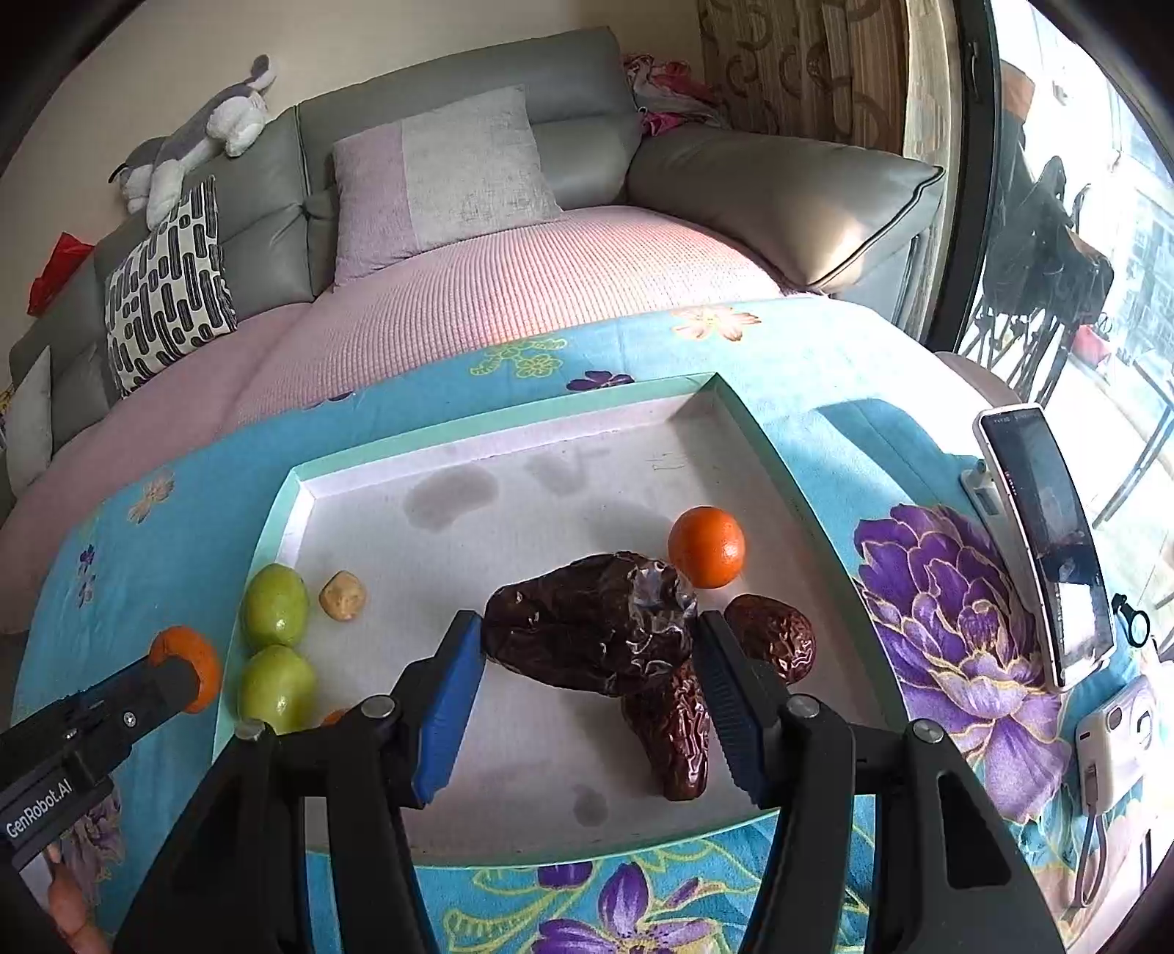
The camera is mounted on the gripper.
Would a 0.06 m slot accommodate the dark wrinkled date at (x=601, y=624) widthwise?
Yep.
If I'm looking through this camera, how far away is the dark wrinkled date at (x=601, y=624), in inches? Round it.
Approximately 4 in.
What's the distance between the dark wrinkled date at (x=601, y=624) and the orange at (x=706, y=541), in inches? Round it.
Approximately 4 in.
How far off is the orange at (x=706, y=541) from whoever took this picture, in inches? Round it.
Approximately 7 in.
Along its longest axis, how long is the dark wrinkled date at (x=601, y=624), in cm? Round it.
Approximately 5 cm.
